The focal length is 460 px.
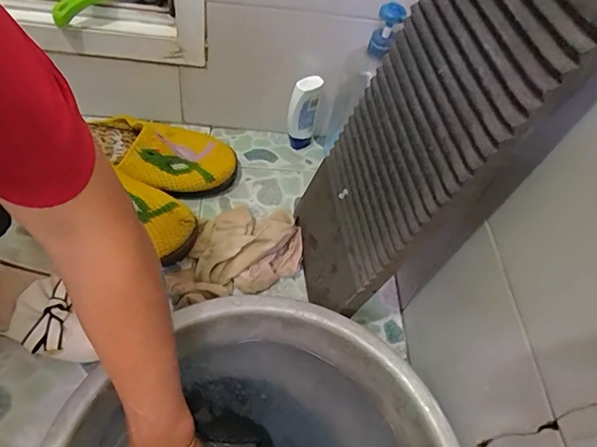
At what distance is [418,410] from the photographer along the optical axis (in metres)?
0.434

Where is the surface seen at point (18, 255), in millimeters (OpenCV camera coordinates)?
(-375, 43, 584)

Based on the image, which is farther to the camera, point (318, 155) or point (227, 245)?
point (318, 155)

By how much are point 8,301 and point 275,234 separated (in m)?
0.318

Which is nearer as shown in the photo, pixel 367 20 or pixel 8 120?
pixel 8 120

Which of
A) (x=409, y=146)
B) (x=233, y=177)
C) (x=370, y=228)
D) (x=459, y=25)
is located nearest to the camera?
(x=459, y=25)

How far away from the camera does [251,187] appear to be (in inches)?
27.77

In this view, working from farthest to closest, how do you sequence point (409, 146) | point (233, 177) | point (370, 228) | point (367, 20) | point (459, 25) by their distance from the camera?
point (233, 177) > point (367, 20) > point (370, 228) > point (409, 146) > point (459, 25)

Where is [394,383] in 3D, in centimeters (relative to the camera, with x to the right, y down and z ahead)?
(9.2, 15.5, 45.2)

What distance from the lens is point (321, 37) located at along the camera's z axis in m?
0.666

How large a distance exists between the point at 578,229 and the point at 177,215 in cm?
43.8

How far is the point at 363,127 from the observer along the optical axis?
504 mm

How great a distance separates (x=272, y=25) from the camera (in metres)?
0.696

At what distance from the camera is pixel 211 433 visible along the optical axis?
0.427 metres

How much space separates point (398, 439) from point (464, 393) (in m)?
0.076

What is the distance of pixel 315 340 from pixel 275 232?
16.5cm

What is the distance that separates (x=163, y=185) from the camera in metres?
0.632

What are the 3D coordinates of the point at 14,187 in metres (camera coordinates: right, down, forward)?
(-0.154, -0.019, 0.236)

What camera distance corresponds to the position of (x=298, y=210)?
648 mm

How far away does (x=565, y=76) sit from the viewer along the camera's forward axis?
27.5 centimetres

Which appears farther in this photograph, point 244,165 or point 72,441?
point 244,165

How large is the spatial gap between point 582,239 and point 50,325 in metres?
0.507
